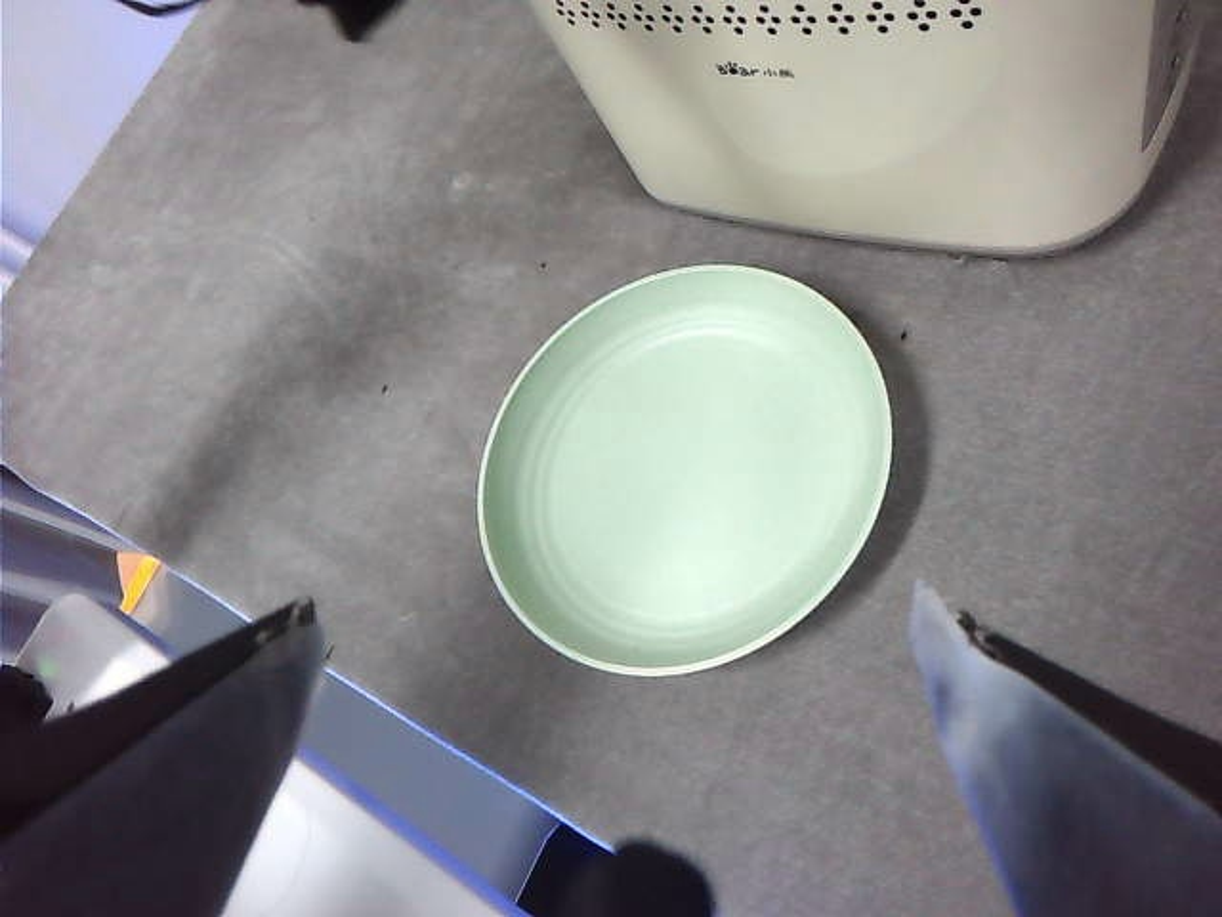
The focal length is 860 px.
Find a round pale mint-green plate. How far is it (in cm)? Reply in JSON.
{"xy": [690, 449], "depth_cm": 40.4}
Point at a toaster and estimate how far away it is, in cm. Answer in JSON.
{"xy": [965, 125], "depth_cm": 30.4}
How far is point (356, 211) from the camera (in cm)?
59.1
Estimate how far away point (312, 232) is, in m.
0.60
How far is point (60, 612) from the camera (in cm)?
56.0
